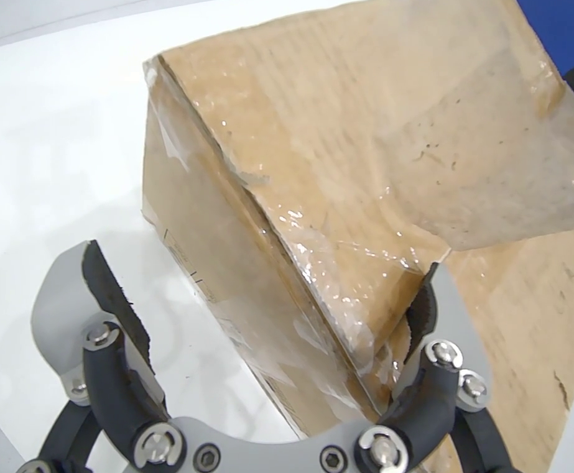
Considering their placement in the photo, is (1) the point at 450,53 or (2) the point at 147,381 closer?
(2) the point at 147,381

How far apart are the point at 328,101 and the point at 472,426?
11.6cm

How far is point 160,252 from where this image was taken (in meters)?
0.226

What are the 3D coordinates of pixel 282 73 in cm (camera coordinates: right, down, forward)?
(-0.2, -6.0, 11.1)

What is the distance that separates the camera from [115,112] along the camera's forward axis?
23.4 centimetres

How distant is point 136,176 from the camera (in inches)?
9.08

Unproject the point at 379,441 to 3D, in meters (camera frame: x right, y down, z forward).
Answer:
(0.018, 0.039, 0.055)

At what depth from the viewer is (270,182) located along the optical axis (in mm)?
97

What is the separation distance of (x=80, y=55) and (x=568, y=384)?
15.87 inches

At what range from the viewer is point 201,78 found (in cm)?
9.4

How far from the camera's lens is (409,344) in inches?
4.34

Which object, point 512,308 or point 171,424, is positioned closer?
point 171,424

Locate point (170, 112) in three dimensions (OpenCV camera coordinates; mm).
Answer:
(-39, -42, 99)

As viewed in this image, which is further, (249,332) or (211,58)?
(249,332)

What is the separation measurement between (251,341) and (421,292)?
10.2cm

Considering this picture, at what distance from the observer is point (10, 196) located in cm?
18.7

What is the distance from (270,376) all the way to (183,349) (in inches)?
2.94

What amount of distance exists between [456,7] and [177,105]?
0.649 ft

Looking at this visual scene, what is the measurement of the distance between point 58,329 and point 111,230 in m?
0.154

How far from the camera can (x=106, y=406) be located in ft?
0.202

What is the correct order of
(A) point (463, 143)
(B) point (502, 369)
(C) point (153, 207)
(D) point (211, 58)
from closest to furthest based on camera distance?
(D) point (211, 58)
(B) point (502, 369)
(A) point (463, 143)
(C) point (153, 207)

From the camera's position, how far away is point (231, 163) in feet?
0.302

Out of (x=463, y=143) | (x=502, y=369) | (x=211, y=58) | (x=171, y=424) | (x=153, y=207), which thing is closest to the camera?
(x=171, y=424)
